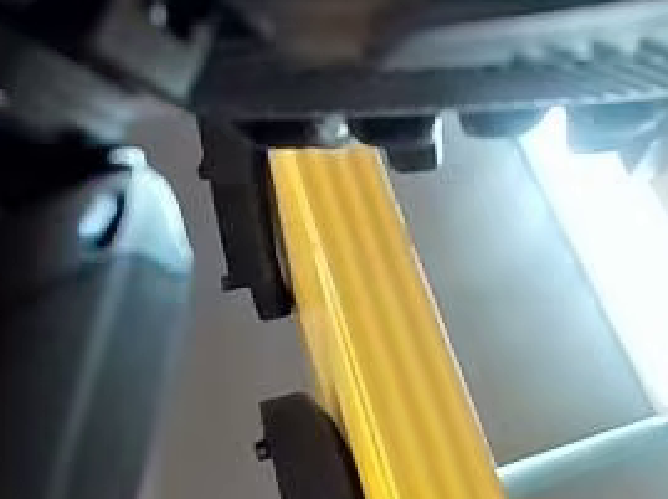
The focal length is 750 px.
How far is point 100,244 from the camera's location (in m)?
0.06

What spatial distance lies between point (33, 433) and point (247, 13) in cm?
3.8

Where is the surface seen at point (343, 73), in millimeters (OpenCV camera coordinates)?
(1, -17, 71)

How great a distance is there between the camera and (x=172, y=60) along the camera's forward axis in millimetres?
64

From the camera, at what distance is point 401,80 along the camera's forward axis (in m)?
0.07

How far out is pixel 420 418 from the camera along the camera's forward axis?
1.085ft

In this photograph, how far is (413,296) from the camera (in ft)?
1.18

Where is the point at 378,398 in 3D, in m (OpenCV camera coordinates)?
(0.021, 0.068, 0.335)

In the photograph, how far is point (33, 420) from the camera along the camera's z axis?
62mm

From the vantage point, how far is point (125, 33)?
5.8cm

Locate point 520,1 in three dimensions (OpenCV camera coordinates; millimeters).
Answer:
(14, -18, 55)

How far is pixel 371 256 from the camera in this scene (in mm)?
369

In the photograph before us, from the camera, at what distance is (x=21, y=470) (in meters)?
0.06

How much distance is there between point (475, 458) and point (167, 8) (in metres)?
0.30

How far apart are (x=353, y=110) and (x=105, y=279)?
1.26 inches

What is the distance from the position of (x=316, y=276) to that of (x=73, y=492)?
0.31 m

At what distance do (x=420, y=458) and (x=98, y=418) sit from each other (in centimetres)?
27.0
